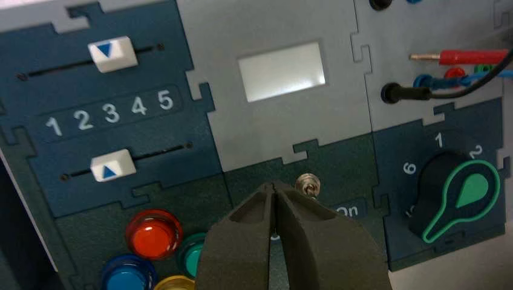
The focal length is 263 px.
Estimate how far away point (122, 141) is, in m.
0.147
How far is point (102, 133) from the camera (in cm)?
14.4
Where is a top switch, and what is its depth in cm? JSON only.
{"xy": [308, 182], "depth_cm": 16.8}
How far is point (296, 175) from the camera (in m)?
0.168
